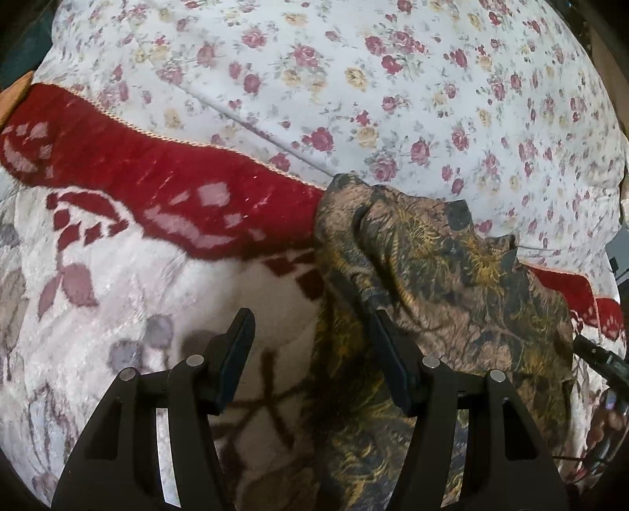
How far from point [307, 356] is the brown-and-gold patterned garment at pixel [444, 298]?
roughly 10.8 centimeters
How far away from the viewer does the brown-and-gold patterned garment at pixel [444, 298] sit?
roughly 15.8 centimeters
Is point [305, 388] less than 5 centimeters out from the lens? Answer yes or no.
no
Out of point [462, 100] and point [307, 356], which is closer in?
point [307, 356]
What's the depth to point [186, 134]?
roughly 21.8 centimeters
